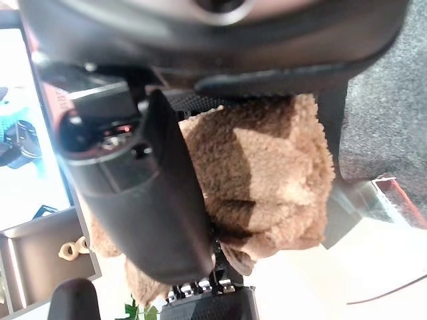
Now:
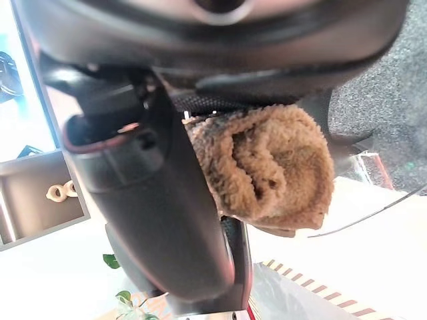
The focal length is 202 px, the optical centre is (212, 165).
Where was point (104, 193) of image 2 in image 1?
on the gripper
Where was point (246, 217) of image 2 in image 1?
moved
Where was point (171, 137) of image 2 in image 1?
on the gripper
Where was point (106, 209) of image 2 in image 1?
on the gripper
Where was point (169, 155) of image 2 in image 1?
on the gripper
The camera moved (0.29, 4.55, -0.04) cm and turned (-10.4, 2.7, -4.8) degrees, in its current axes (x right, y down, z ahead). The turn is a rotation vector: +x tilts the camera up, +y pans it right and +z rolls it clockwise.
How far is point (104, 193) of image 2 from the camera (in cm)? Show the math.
Same point in image 1: it moves with the camera, so can't triangulate
Depth ≈ 6.0 cm
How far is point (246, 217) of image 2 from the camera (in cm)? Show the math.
Same point in image 1: it moved, so can't triangulate
Depth ≈ 8.6 cm
